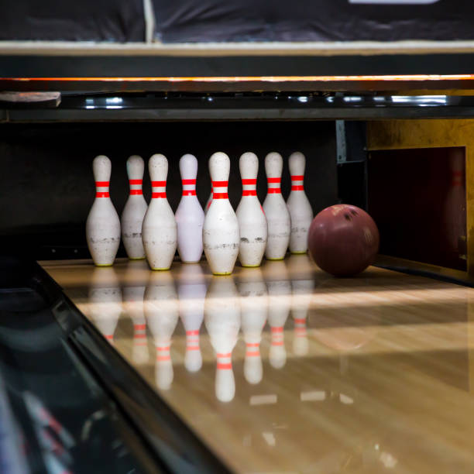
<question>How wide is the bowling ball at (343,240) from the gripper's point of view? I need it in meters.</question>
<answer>Around 0.22 m.</answer>
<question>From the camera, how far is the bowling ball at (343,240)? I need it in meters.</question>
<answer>Around 3.48 m.</answer>
